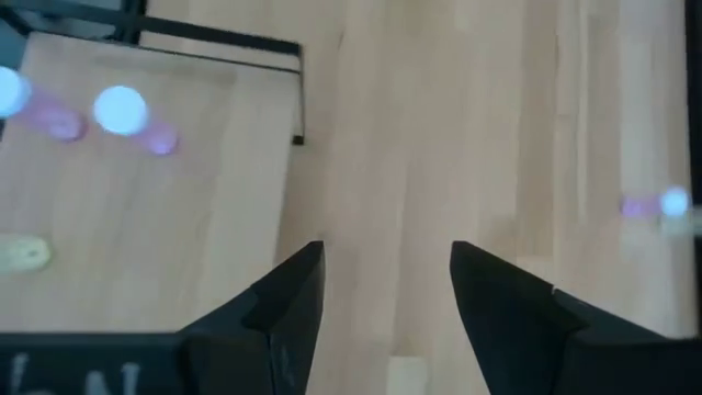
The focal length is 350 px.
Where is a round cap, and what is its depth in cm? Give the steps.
Pixel: (121, 109)
Edges: (103, 92), (141, 130)
Span in pixels = √((141 − 103)² + (130 − 92)²) = 54 px
Physical span ≈ 2.9 cm
Distance = focal length × physical span ÷ span in pixels = 350 × 2.9 ÷ 54 = 18.8 cm
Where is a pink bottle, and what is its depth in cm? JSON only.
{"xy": [30, 104], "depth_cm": 19.7}
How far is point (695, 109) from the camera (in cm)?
47.5
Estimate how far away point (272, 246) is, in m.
0.253
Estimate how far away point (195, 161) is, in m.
0.255
